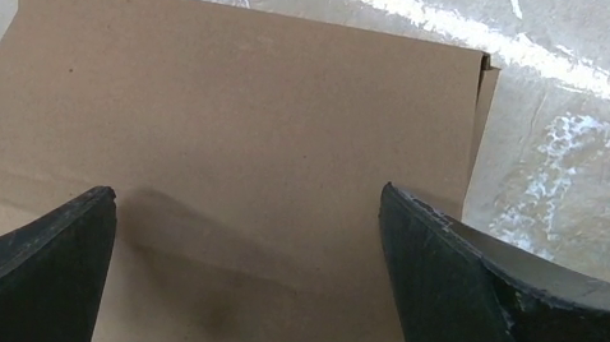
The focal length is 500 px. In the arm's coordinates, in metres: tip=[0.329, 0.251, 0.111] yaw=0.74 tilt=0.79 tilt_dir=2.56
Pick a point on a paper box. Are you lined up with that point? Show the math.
Paper box: at (246, 133)
Going straight down, the gripper lands at: (251, 188)
Offset right in the image ≈ -0.004 m
Offset up in the image ≈ 0.015 m
Image right, in the arm's axes = (cos(yaw), sin(yaw)) = (cos(0.74), sin(0.74)) = (0.738, 0.674)
Image up, in the arm's axes = (-sin(yaw), cos(yaw)) = (-0.674, 0.738)
Move = offset right * image right + offset up * image up = -0.004 * (0.738, 0.674) + 0.015 * (-0.674, 0.738) = (-0.013, 0.008) m
Goal = tip + move = (0.329, 0.251) + (-0.013, 0.008) = (0.316, 0.259) m
Length of the move = sqrt((-0.013)^2 + 0.008^2) = 0.015 m
Lined up (within 0.02 m)? 0.015 < 0.02, so yes
